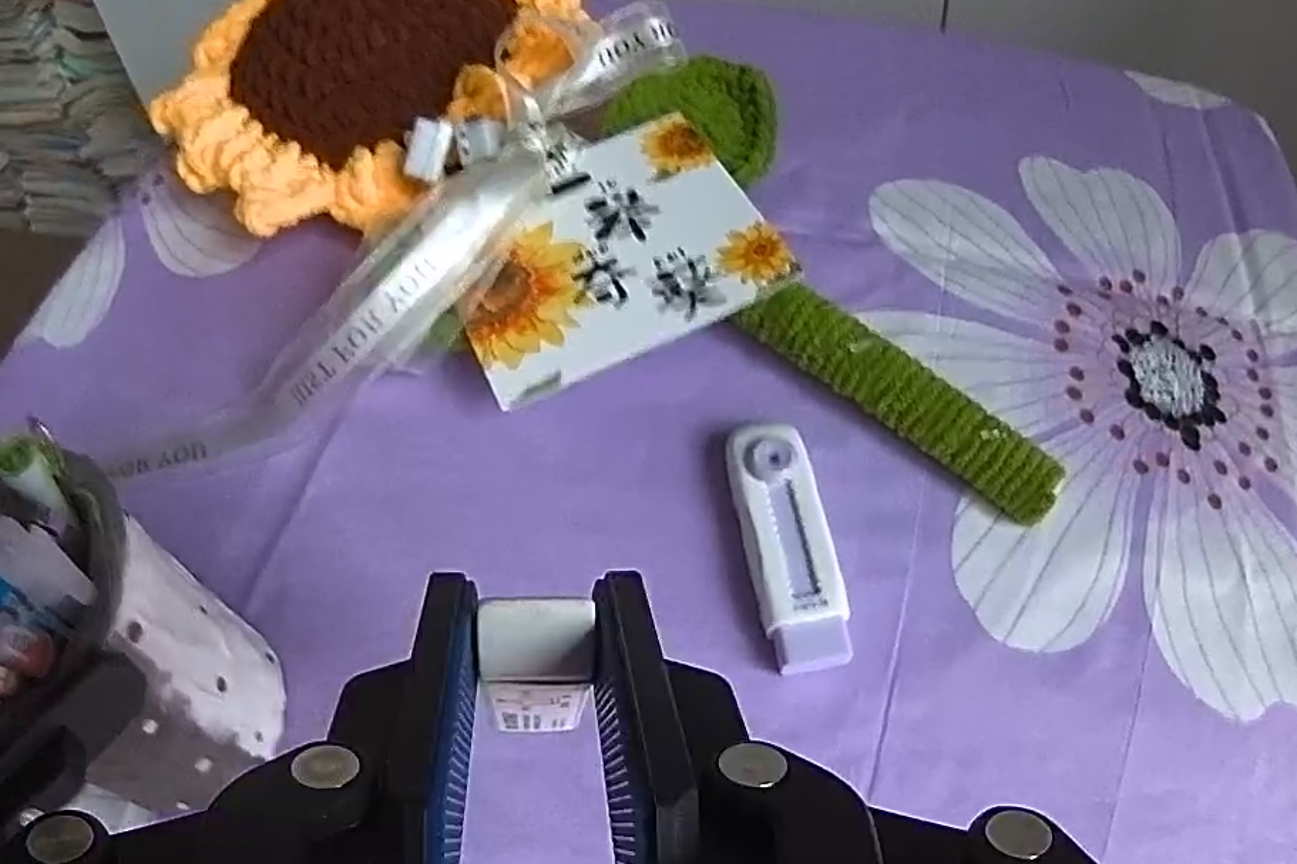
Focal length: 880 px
For a two-finger grasp, how wide is the printed card at [645, 242]? Give it in m. Digits only.
0.105
I want to know how far the white sliding-case eraser at [770, 480] is from the crochet sunflower at [305, 88]. Give it in m. Digits only.
0.233
